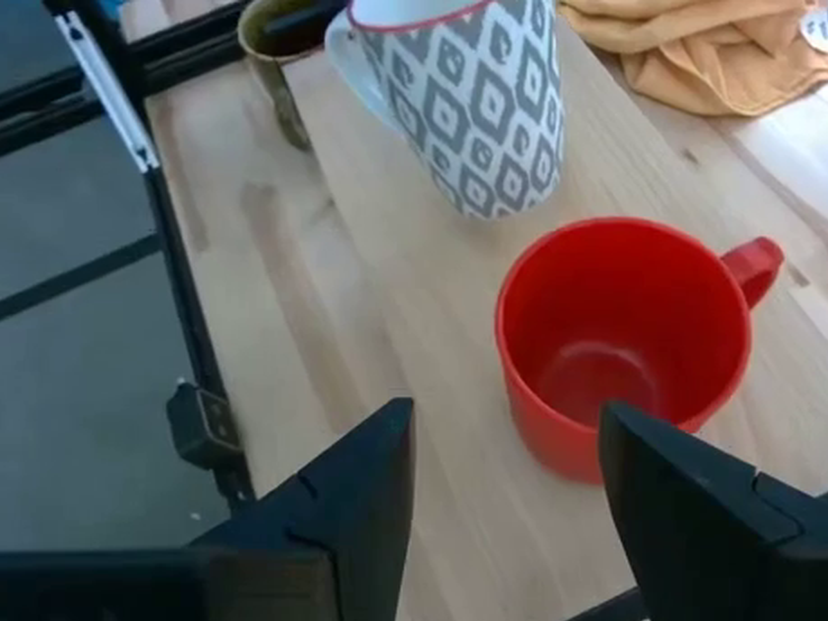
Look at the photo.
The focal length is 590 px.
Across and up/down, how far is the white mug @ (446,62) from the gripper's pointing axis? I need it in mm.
19 mm left, 71 mm up.
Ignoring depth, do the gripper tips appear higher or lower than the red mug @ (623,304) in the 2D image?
Lower.
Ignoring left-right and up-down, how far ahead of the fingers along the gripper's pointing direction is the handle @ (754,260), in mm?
Around 120 mm.
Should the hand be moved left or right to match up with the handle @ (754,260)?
Right.
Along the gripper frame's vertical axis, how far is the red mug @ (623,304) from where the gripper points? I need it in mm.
26 mm down.
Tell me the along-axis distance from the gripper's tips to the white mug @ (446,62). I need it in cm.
Around 16.6 cm.
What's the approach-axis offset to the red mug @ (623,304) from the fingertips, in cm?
Around 14.6 cm.
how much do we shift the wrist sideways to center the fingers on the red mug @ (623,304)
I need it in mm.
57 mm right.
